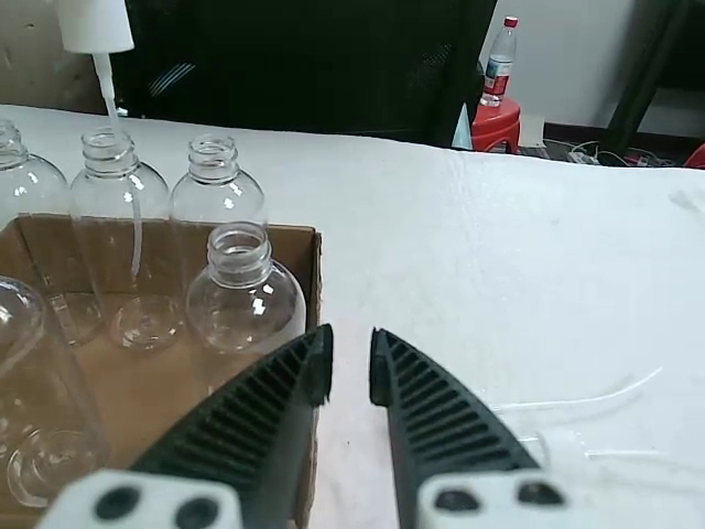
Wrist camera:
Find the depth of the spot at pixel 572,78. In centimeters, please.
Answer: 198.1cm
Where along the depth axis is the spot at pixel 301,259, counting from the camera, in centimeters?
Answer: 26.5cm
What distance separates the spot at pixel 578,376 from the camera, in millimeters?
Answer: 269mm
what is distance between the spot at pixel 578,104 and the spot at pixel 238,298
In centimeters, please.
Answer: 221.9cm
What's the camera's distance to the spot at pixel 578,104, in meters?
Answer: 2.053m
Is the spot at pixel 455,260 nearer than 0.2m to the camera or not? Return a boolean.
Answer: False
